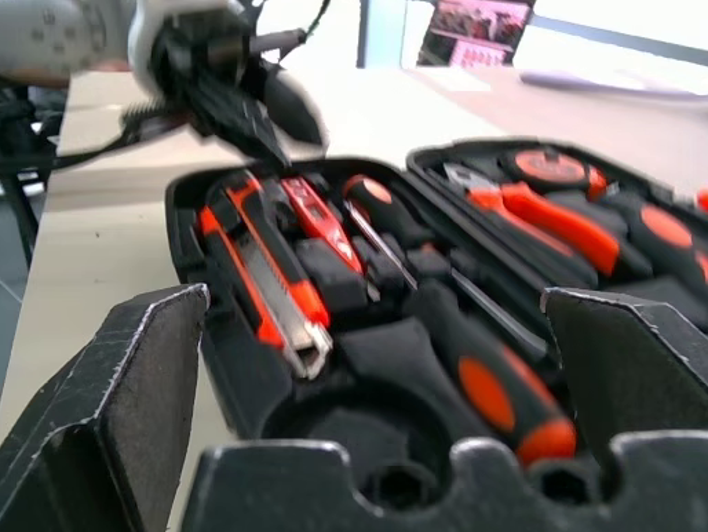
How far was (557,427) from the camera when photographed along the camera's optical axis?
17.1 cm

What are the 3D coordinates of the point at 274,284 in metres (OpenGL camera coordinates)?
(-0.034, -0.008, -0.230)

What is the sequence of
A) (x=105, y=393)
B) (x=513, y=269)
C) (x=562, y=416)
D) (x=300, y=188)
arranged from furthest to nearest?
(x=300, y=188), (x=513, y=269), (x=562, y=416), (x=105, y=393)

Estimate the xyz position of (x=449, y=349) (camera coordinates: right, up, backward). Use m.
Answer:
(0.037, -0.032, -0.210)

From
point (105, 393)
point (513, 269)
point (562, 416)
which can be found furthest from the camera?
point (513, 269)

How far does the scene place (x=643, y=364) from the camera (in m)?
0.073

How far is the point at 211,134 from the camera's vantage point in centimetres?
27.9

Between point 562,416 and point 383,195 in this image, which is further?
point 383,195

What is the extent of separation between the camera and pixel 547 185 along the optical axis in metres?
0.340

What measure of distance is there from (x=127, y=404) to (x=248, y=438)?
10.8cm

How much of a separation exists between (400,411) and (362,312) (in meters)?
0.060

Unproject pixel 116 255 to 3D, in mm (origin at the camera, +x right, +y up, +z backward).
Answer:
(-141, 6, -317)

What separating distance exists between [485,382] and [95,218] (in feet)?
0.915

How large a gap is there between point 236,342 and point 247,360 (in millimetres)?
12

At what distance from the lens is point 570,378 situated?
95mm

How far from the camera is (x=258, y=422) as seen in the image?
0.592 feet

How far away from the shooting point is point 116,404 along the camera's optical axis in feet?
0.198

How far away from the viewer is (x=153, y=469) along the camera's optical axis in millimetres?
69

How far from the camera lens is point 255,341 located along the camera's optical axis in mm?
210

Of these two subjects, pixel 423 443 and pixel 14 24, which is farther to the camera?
pixel 14 24

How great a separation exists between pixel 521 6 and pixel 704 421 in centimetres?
110.2

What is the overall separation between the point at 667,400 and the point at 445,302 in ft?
0.530

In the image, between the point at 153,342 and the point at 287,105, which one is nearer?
the point at 153,342
